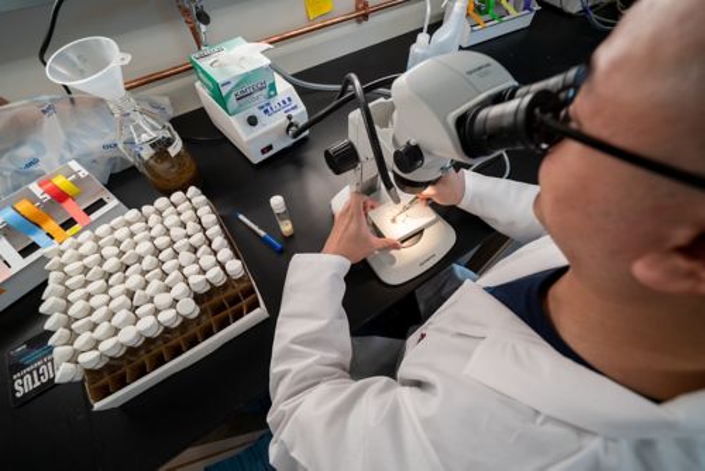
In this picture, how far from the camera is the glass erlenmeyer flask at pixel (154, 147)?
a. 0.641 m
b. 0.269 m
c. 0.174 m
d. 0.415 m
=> a. 0.641 m
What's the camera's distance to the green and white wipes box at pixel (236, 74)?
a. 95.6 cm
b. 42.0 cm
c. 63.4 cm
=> c. 63.4 cm
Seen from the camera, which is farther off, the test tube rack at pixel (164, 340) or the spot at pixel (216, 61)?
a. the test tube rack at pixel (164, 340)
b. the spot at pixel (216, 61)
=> b. the spot at pixel (216, 61)
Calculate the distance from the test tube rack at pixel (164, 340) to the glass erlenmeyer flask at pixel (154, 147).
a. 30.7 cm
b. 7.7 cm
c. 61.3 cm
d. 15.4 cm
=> a. 30.7 cm
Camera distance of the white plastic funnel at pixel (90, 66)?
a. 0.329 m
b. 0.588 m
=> b. 0.588 m
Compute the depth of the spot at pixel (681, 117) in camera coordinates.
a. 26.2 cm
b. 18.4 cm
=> a. 26.2 cm
